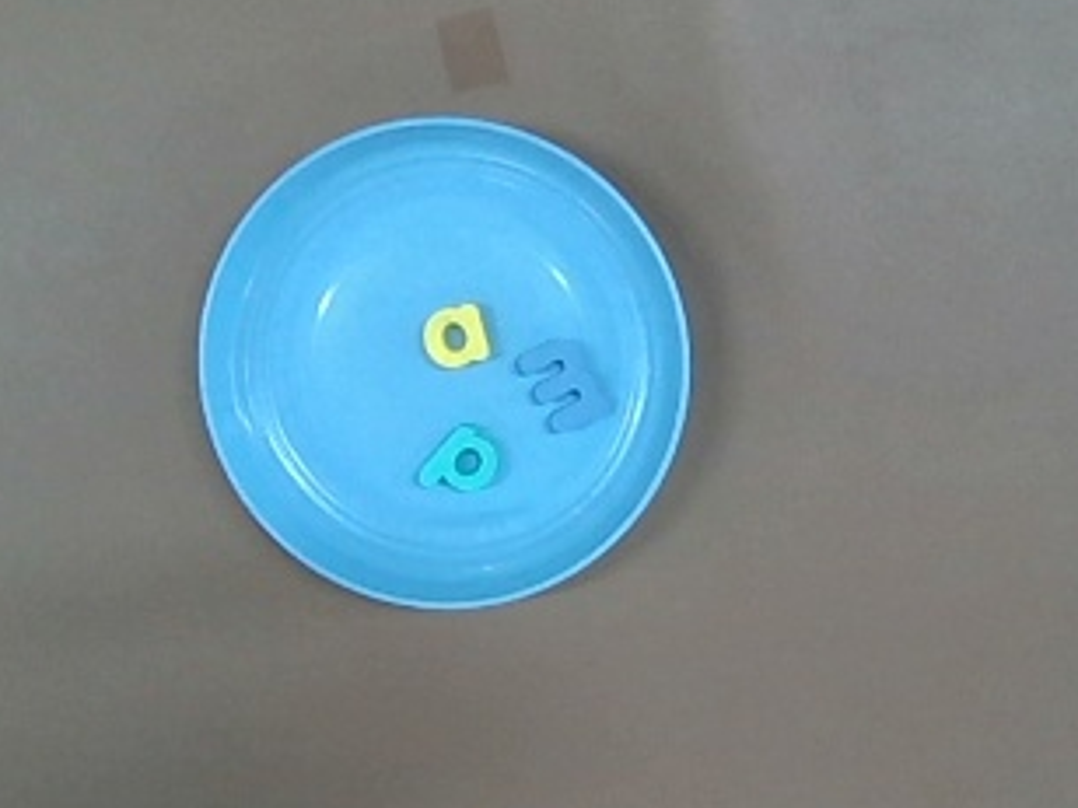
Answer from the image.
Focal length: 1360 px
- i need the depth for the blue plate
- roughly 56.7 centimetres
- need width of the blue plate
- roughly 19.6 centimetres
